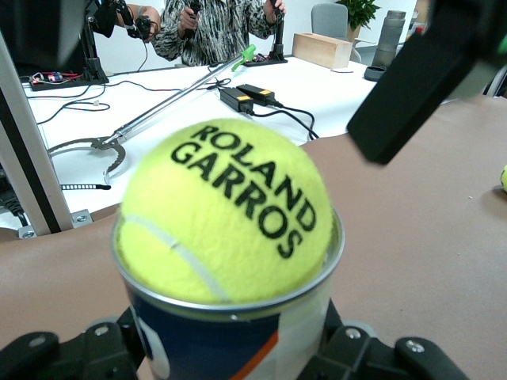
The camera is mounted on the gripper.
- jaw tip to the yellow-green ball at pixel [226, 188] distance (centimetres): 10.4
